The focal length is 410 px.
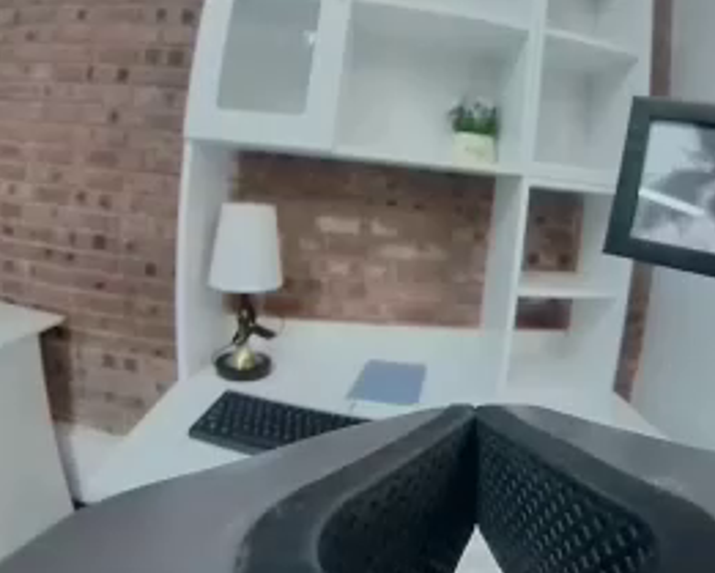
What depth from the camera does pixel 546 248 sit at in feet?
3.683

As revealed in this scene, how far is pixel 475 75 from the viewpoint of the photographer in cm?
94.9

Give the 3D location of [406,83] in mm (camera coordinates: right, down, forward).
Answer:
(110, -514, 968)

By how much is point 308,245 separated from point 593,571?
1.111 meters

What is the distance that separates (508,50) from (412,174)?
415 mm

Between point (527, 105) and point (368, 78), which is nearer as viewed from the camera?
point (527, 105)

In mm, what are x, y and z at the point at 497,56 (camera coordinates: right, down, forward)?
(338, -583, 899)

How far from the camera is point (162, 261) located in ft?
3.865

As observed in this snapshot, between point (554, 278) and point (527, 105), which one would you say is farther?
point (554, 278)

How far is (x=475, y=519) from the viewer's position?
110 mm

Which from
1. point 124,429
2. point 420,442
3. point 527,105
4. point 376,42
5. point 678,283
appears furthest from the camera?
point 124,429

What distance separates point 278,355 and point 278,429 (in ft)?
0.992

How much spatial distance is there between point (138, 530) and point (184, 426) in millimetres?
780

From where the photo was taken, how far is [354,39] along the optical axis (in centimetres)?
86.5

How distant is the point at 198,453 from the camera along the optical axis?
0.697 m

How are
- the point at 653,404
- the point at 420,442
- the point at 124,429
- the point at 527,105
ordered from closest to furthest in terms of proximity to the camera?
the point at 420,442 → the point at 527,105 → the point at 653,404 → the point at 124,429

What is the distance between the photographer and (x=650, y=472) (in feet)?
0.209

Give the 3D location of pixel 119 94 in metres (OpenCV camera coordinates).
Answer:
(-0.697, -0.503, 1.064)

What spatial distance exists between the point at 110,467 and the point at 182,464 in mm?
113

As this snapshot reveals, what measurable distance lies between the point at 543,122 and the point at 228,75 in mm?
798

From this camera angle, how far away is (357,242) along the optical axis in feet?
3.743

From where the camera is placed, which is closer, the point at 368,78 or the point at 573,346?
the point at 368,78

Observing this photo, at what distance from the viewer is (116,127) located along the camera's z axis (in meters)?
1.088
